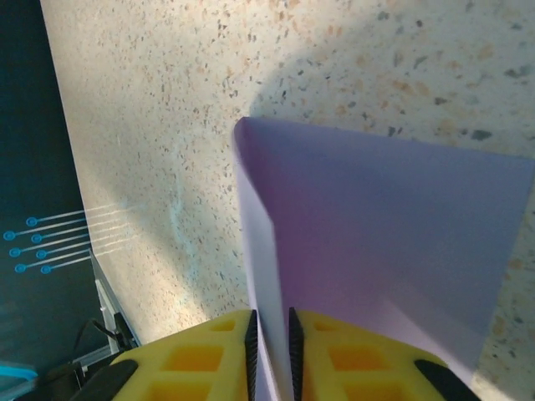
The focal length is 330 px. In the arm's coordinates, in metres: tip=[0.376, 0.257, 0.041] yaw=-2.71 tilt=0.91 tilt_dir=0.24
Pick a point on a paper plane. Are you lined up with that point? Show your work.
Paper plane: at (376, 233)
Spot straight below the gripper: (342, 288)
Gap right in the image ≈ 0.011 m
Gap up in the image ≈ 0.024 m
Image right, in the arm's axes = (cos(yaw), sin(yaw)) = (cos(-2.71), sin(-2.71)) = (-0.908, -0.418)
Image up, in the arm's axes = (-sin(yaw), cos(yaw)) = (0.418, -0.908)
Move = gap right * image right + gap up * image up = 0.011 * (-0.908, -0.418) + 0.024 * (0.418, -0.908) = (0.000, -0.026) m
New position = tip + move = (0.376, 0.257) + (0.000, -0.026) = (0.376, 0.231) m
Distance to move = sqrt(0.000^2 + (-0.026)^2) = 0.026 m
Lined up (within 0.02 m)? 0.026 >= 0.02, so no
